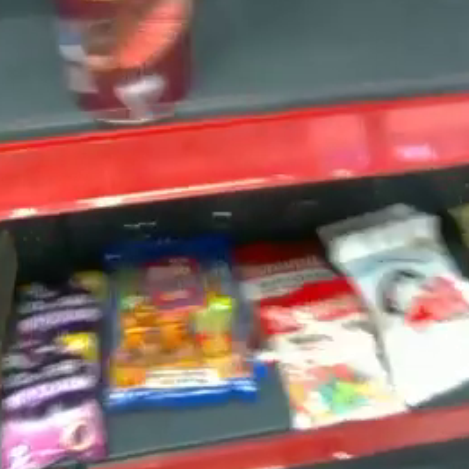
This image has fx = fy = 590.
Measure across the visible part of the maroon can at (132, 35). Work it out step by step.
Physical size ≈ 6.3 cm
Endpoints: (60, 35), (187, 35)
Size in the image = 187 − 60 = 127 px
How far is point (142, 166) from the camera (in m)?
0.320
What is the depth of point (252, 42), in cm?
37.1
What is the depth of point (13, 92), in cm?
34.2
